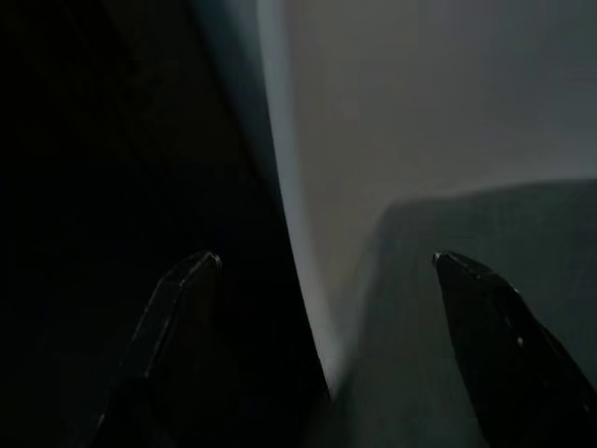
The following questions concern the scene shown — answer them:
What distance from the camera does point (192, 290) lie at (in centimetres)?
8.6

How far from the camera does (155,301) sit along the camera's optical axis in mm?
79

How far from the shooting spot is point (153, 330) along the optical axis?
72 millimetres

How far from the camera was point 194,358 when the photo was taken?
8.6cm

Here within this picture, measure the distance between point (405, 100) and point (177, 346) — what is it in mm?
281

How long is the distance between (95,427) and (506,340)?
7.6 cm

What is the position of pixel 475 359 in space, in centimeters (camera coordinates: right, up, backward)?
(4.0, -3.2, -8.6)

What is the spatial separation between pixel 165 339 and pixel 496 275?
0.246 feet

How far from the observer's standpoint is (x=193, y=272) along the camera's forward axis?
0.091 metres

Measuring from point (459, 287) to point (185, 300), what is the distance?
0.068 m

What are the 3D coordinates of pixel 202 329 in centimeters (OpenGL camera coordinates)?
(-2.4, -2.6, -9.1)

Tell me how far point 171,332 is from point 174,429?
0.070ft

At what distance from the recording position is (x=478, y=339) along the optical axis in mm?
85

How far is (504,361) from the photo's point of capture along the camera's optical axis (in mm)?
76

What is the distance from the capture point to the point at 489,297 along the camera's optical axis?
8.2cm

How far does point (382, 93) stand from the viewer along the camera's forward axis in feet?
0.983

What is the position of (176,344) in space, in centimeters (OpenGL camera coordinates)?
(-2.5, -2.5, -7.6)
